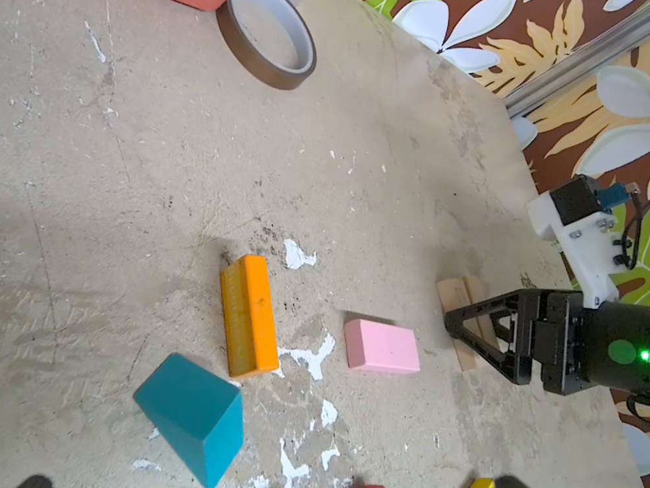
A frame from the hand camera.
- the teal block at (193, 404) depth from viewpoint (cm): 20
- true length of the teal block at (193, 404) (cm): 6
